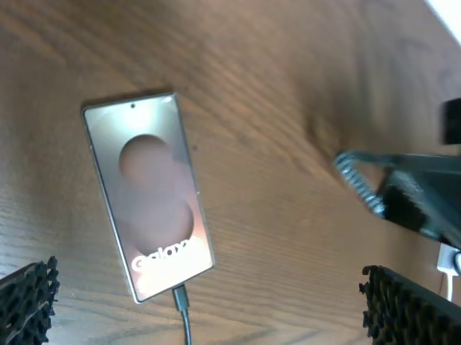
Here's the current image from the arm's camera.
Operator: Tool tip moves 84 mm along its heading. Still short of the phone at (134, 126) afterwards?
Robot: Yep
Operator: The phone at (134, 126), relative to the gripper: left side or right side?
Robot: Left
